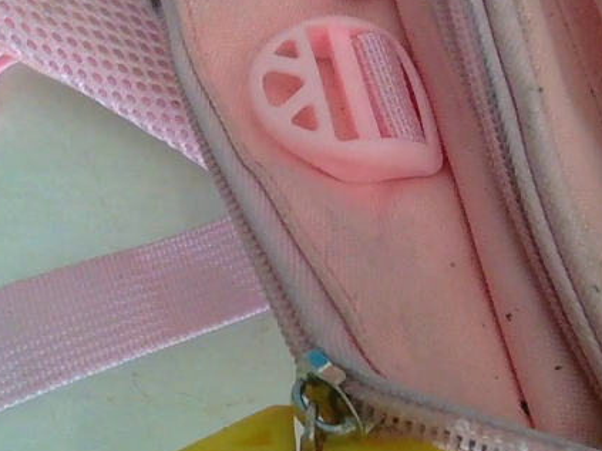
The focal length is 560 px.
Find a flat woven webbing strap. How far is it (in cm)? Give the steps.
Position in the image: (59, 333)
Edges: (25, 279), (64, 383)
Apparent size = √((64 − 25)² + (383 − 279)²) = 111 px
Physical size ≈ 2.8 cm
Depth = focal length × physical size ÷ apparent size = 560 × 2.8 ÷ 111 = 14.1 cm
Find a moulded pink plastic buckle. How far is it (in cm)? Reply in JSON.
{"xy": [343, 98], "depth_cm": 10.9}
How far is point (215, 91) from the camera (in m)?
0.10
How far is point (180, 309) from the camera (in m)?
0.15
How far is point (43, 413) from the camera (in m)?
0.14
